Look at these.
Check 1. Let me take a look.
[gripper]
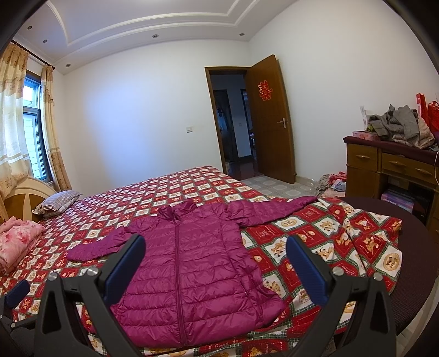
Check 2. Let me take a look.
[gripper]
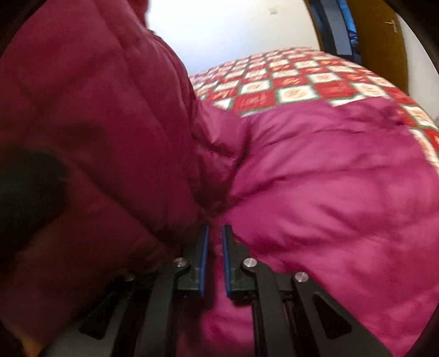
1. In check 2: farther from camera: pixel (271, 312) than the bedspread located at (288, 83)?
no
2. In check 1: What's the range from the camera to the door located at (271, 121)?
7 feet
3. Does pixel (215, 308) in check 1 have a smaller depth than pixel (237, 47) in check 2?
yes
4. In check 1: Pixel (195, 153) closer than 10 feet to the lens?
yes
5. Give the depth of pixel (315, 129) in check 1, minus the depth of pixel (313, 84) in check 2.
5 feet
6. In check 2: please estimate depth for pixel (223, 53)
5 feet
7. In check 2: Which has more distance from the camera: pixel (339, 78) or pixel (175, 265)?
pixel (339, 78)
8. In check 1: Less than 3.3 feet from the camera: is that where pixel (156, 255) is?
yes
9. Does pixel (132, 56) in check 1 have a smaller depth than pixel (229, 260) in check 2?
no
